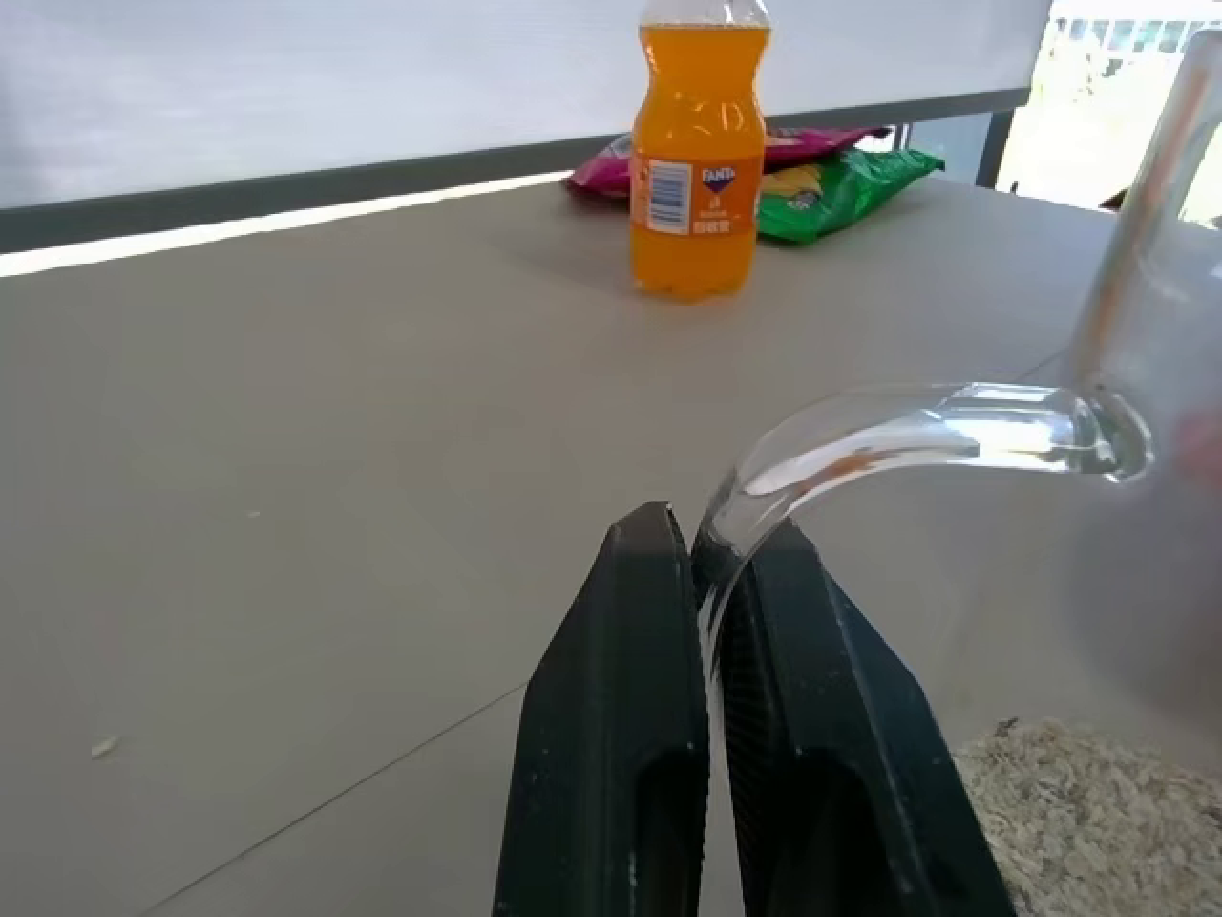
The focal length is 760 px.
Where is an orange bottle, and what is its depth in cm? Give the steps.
Pixel: (695, 165)
Endpoints: (632, 144), (765, 153)
Size in pixels = √((765 − 632)² + (153 − 144)²) = 133 px
Physical size ≈ 6.2 cm
Depth = focal length × physical size ÷ size in pixels = 760 × 6.2 ÷ 133 = 35.4 cm
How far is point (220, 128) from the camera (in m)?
0.591
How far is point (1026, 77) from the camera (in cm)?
128.1
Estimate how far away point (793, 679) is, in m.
0.064
